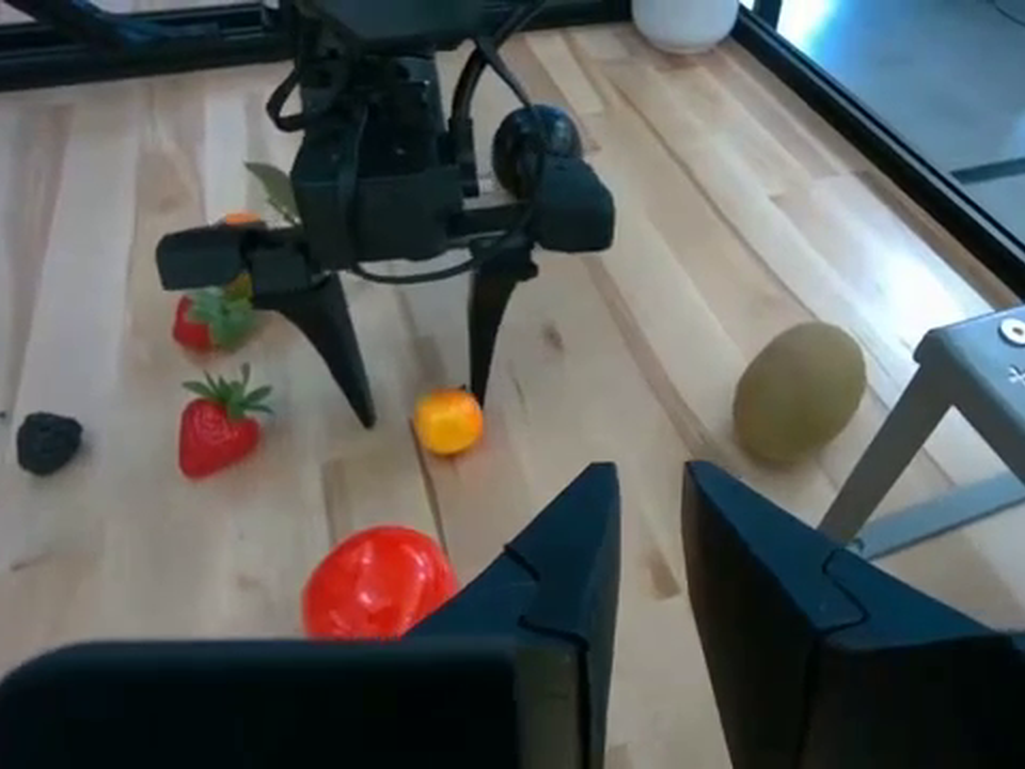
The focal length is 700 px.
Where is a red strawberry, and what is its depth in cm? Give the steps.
Pixel: (221, 434)
Opposite edges: (225, 379), (225, 466)
Apparent size = 466 − 379 = 87 px
Real size ≈ 3.8 cm
Distance from the camera = focal length × real size / apparent size = 700 × 3.8 / 87 = 30.6 cm
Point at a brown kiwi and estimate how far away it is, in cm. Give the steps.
Pixel: (803, 383)
Opposite edges: (744, 448), (853, 339)
Apparent size = √((853 − 744)² + (448 − 339)²) = 154 px
Real size ≈ 7.0 cm
Distance from the camera = focal length × real size / apparent size = 700 × 7.0 / 154 = 31.8 cm
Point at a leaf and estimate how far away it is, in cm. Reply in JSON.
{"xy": [272, 178], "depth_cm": 37.7}
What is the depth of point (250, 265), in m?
0.282
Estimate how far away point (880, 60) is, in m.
2.522
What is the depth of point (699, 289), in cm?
40.7
